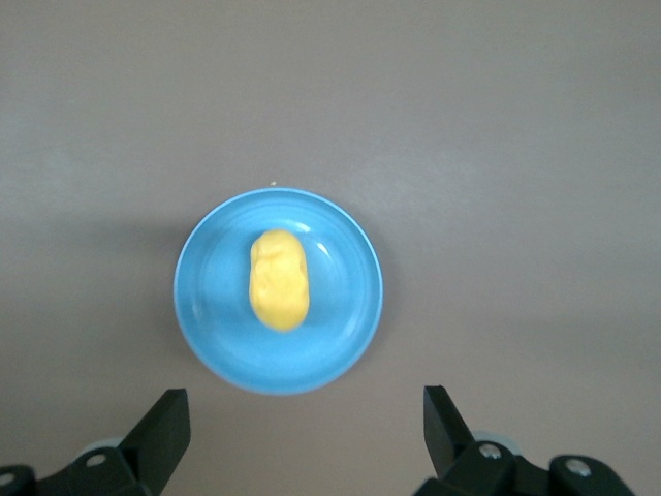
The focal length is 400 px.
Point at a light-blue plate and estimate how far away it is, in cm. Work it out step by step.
Position in the image: (258, 359)
Endpoints: (175, 291), (382, 291)
Span in pixels = 382 - 175 = 207 px
Real span ≈ 20.0 cm
Distance = focal length · real span / span in pixels = 400 · 20.0 / 207 = 38.6 cm
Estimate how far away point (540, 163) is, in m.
0.401
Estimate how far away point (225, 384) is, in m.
0.411
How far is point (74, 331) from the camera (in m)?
0.403
